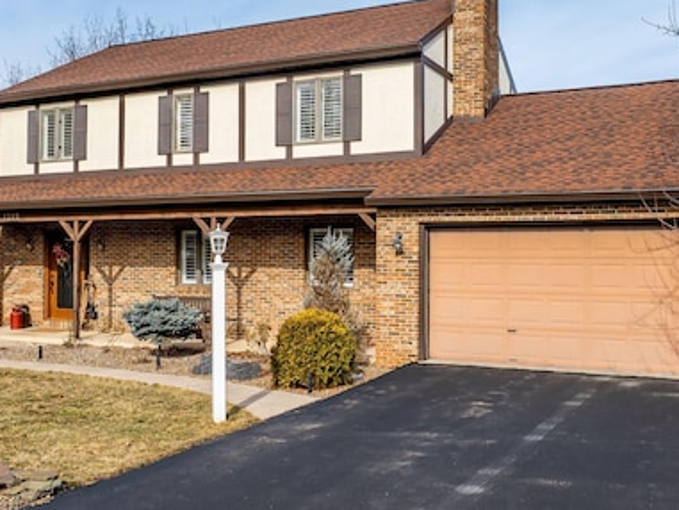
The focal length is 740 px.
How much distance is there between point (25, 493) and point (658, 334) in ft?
28.7

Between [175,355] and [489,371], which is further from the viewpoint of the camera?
[175,355]

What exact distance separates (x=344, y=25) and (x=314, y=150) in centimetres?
366

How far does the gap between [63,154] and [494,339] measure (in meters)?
10.9

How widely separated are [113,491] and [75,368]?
7.00 meters

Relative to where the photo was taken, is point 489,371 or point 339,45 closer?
point 489,371

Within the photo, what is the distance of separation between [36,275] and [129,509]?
13852 millimetres

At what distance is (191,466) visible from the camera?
6370mm

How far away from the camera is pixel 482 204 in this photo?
38.0 ft

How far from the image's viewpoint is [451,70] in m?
15.4

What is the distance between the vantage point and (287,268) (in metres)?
15.0

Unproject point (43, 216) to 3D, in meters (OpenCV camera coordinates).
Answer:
(-6.34, -0.82, 15.68)

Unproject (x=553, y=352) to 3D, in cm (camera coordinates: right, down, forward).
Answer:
(324, 147, 1138)

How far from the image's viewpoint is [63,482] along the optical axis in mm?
5948

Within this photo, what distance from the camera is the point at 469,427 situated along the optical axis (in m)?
7.82

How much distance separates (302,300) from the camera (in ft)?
48.1

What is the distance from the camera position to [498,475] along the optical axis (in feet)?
20.0

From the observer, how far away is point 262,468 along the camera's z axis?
6.29m

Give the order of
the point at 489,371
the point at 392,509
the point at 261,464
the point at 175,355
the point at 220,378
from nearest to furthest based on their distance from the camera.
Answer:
the point at 392,509
the point at 261,464
the point at 220,378
the point at 489,371
the point at 175,355

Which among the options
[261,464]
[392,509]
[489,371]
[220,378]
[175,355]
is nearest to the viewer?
[392,509]

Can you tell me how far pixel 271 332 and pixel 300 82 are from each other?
5.03m

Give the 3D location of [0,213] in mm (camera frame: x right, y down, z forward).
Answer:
(-7578, -939, 16362)

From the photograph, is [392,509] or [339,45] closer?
[392,509]
